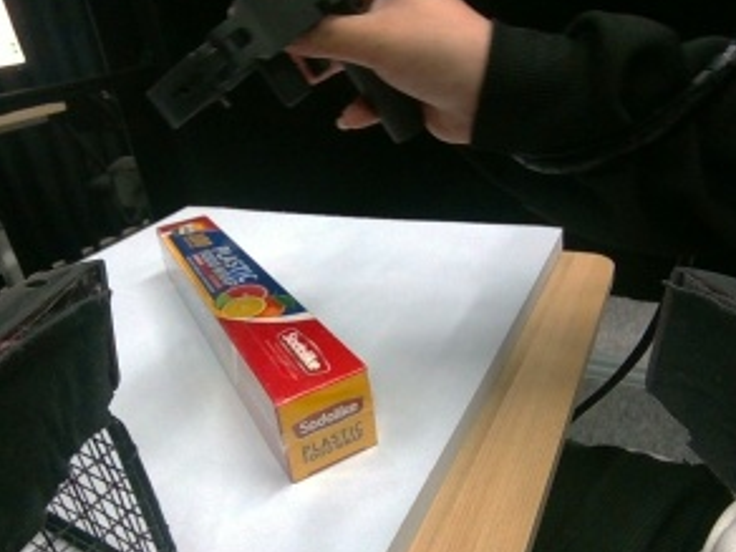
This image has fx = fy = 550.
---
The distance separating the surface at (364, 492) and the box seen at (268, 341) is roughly 0.098 meters.
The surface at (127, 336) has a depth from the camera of 0.450 meters.
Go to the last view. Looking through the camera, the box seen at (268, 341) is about 0.316 meters away.
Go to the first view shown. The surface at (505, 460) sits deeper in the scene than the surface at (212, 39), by 0.054 meters.
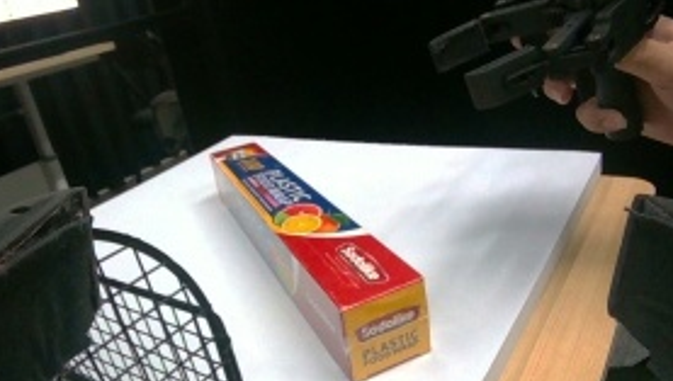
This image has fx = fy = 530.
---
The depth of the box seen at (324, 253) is 0.334 meters.
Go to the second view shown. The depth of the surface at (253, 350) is 0.340 meters.
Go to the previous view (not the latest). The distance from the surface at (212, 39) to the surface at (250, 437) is 0.220 meters.
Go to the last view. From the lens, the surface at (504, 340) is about 0.315 meters away.
